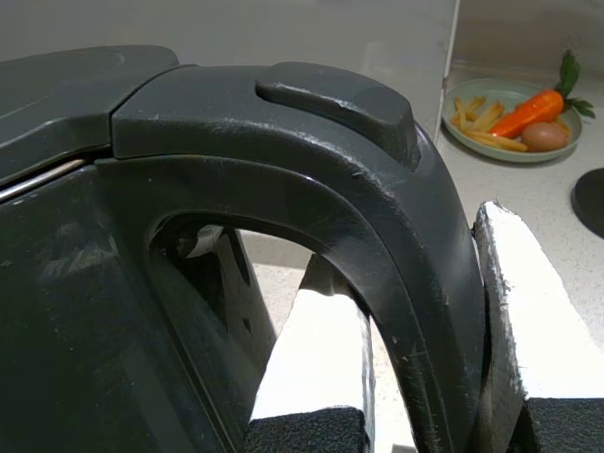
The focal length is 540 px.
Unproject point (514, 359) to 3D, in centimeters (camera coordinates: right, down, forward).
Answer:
(3.1, 2.0, 7.6)

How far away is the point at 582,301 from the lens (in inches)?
20.20

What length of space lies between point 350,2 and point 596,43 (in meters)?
0.547

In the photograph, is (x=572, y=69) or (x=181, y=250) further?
(x=572, y=69)

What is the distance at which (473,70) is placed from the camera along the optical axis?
2.653 feet

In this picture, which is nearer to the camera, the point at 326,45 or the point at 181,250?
the point at 181,250

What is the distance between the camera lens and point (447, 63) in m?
0.396

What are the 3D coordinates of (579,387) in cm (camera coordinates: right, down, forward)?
(3.8, 2.2, 6.9)

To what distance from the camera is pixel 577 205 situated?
60.6cm

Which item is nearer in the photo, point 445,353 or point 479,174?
point 445,353

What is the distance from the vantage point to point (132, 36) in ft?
1.422

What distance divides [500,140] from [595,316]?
0.280m

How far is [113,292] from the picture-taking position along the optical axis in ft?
0.354

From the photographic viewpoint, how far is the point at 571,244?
0.574m

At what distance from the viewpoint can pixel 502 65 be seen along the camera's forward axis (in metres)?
0.798

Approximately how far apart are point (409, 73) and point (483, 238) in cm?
32.5

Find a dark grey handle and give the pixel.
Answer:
[372, 223]

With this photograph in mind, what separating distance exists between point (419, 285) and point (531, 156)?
2.123 feet
